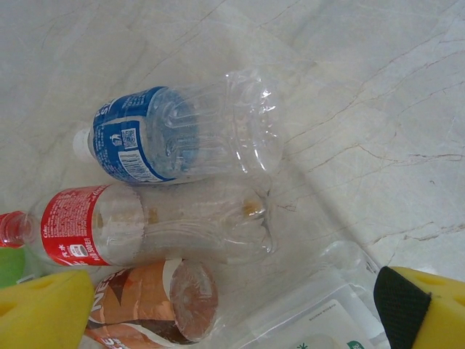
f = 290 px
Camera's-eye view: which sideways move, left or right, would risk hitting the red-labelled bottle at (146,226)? left
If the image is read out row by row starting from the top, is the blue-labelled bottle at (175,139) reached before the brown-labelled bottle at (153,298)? yes
